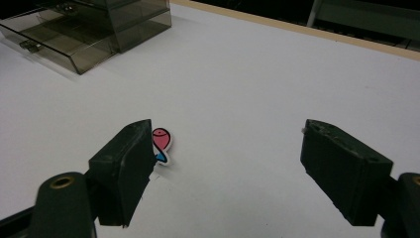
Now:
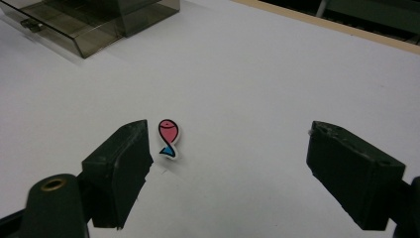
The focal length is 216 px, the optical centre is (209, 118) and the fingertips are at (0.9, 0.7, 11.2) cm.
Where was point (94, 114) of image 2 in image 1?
[90, 126]
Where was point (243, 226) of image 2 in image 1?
[234, 226]
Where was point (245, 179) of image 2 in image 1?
[236, 181]
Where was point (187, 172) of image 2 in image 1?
[179, 176]
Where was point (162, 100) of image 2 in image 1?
[155, 110]
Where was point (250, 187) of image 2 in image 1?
[241, 189]
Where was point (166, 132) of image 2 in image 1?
[159, 140]
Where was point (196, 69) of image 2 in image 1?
[188, 80]
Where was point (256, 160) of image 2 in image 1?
[247, 162]
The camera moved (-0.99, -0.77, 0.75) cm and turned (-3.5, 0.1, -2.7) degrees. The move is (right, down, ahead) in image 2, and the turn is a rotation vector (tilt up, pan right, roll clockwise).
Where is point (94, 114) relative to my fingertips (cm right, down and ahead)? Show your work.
Same point in image 1: (90, 126)
Lens distortion: small
With the camera's turn undone = (90, 126) rotated by (3.5, -0.1, 2.7) degrees = (90, 107)
Shift in y = 107 - 114 = -7 px, too small to triangulate
Depth: about 23.2 cm
Right of the camera: about -12.5 cm
Down from the camera: about -0.4 cm
Offset = (right, down, depth) - fingertips = (-12.5, -0.4, 23.2) - (0.9, 0.7, 11.2) = (-13.4, -1.1, 12.0) cm
Between the fingers? no
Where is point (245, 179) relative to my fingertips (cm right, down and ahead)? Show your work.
Same point in image 1: (236, 181)
Lens distortion: small
With the camera's turn undone = (236, 181) rotated by (3.5, -0.1, 2.7) degrees = (233, 168)
Shift in x = 233 - 245 = -12 px
Pixels from centre = 233 - 209 = 24 px
Depth = (focal length * move right - pixels from centre * move ahead) / shift = (216 * (-0.99) - 24 * 0.75) / (-12) = (-213.84 - 18) / (-12) = -231.84 / (-12) = 19.3 cm
Right of the camera = (x - centre x) * depth / focal length = (245 - 209) * 19.3 / 216 = 3.2 cm
Down from the camera = (y - centre y) * depth / focal length = (179 - 118) * 19.3 / 216 = 5.5 cm
Offset = (right, down, depth) - fingertips = (3.2, 5.5, 19.3) - (0.9, 0.7, 11.2) = (2.3, 4.8, 8.1) cm
Between the fingers? no
